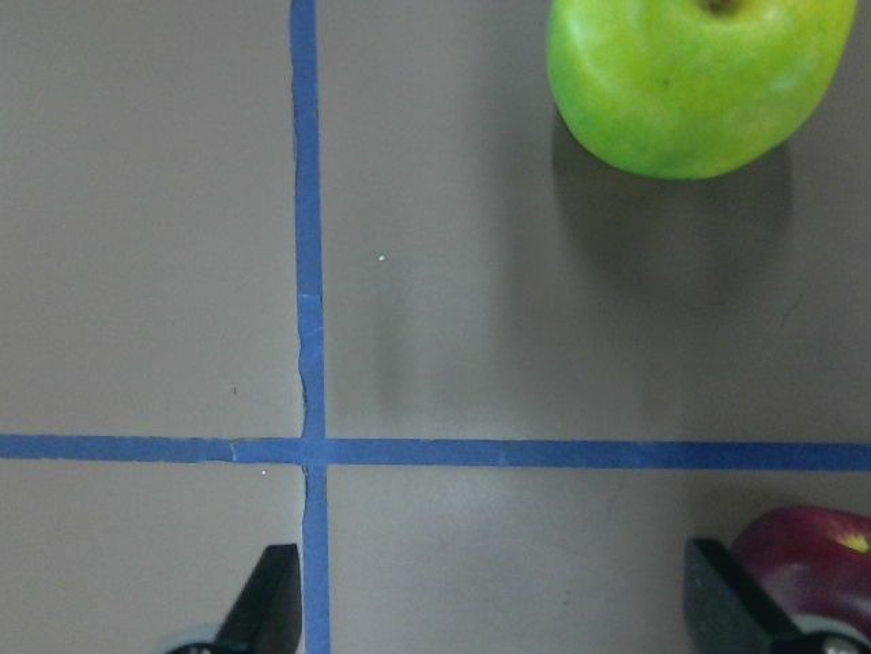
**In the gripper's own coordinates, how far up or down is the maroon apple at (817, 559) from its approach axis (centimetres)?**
0.9 centimeters down

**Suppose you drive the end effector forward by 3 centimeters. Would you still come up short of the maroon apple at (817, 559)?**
No

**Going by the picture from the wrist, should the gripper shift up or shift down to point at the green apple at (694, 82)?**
Up

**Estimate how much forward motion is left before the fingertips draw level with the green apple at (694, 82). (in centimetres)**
1.0 centimeters

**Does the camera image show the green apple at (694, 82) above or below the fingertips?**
Above

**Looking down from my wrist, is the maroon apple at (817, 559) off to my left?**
No

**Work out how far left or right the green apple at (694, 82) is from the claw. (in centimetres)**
5.1 centimeters to the right

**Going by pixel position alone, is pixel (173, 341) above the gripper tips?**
Yes

